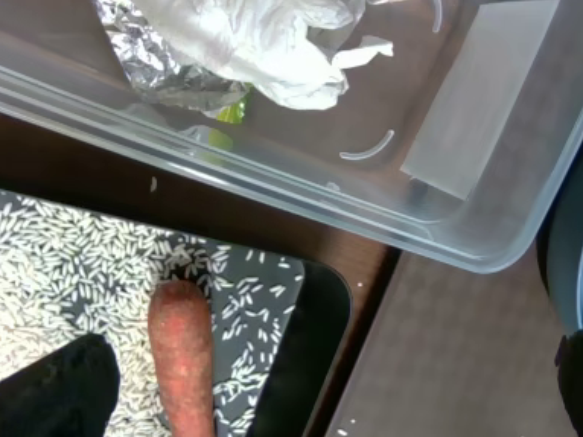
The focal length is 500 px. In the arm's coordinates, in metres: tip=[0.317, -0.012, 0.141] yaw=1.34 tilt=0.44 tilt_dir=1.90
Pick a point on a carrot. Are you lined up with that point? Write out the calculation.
Carrot: at (180, 314)
Spot straight below the gripper: (213, 186)
Error right in the image ≈ -0.019 m
Error up in the image ≈ -0.049 m
Image right, in the arm's axes = (cos(yaw), sin(yaw)) = (cos(1.34), sin(1.34)) = (0.229, 0.973)
Image up, in the arm's axes = (-sin(yaw), cos(yaw)) = (-0.973, 0.229)
Move = error right * image right + error up * image up = -0.019 * (0.229, 0.973) + (-0.049) * (-0.973, 0.229) = (0.043, -0.030) m
New position = tip + move = (0.317, -0.012) + (0.043, -0.030) = (0.360, -0.042) m
Length of the move = sqrt(0.043^2 + (-0.030)^2) = 0.052 m
Lined up (within 0.02 m)? 0.052 >= 0.02, so no
